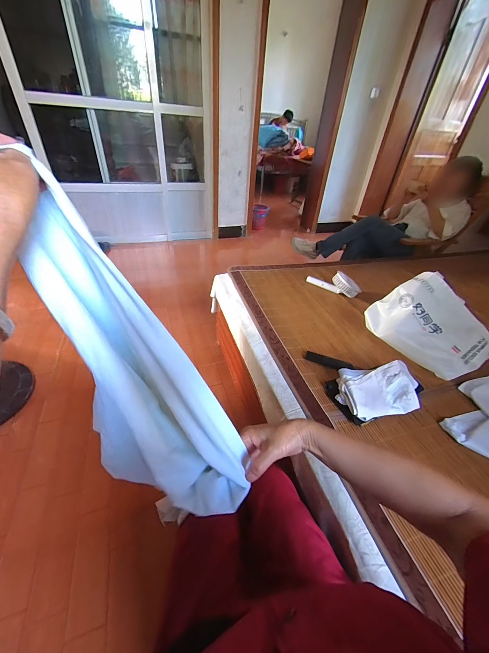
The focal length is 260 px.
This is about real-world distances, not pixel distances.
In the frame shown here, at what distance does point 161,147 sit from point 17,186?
260.9 cm

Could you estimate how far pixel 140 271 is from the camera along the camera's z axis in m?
2.44

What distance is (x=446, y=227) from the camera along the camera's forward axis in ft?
5.41

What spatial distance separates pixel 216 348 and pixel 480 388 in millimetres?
1148

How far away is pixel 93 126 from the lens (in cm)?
214.8

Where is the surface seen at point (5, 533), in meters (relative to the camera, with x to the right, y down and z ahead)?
(-0.737, 0.639, 0.816)

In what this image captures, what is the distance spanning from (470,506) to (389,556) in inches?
11.04

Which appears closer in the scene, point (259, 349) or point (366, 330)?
point (259, 349)

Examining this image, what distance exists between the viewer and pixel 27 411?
1.16 m

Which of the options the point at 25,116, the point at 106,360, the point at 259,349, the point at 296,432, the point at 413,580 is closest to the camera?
the point at 106,360

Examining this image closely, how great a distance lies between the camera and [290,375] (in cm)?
79.7

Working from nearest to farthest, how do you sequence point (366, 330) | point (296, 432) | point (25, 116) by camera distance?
point (296, 432)
point (366, 330)
point (25, 116)

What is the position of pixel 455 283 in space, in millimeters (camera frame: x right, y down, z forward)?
(1175, -236, 1470)

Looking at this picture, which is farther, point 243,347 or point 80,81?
point 80,81

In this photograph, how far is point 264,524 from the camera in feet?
1.70

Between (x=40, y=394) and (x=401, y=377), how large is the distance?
1495mm

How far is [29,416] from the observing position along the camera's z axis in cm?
113.5

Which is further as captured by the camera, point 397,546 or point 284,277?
point 284,277

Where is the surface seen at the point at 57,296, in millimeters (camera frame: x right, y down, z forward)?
(-207, -34, 293)

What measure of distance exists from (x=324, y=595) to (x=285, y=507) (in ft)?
0.91

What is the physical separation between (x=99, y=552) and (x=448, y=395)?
1.15 m

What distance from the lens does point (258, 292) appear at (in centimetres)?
117.8

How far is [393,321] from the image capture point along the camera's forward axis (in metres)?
0.86
